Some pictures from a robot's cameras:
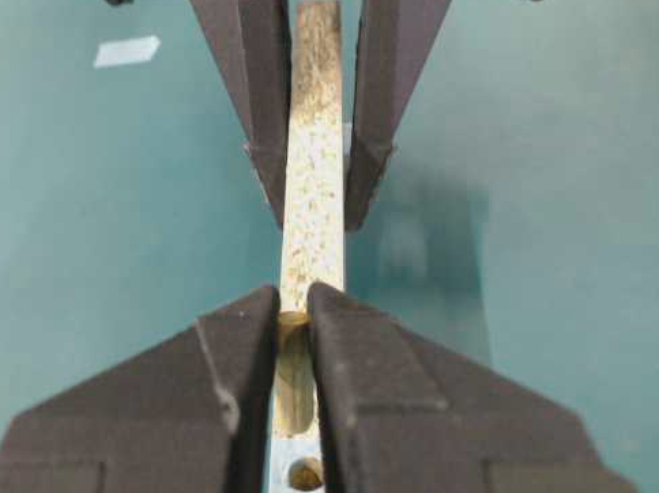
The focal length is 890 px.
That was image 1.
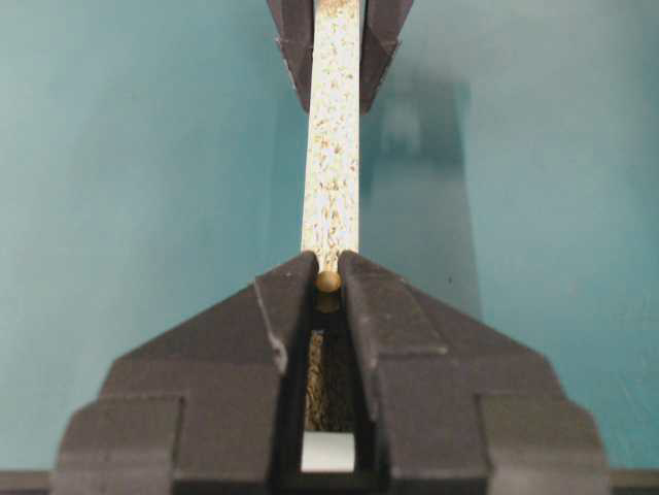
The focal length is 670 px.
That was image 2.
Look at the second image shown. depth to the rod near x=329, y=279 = 149 mm
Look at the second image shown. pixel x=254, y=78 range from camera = 224 mm
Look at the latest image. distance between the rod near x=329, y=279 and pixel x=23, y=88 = 143 mm
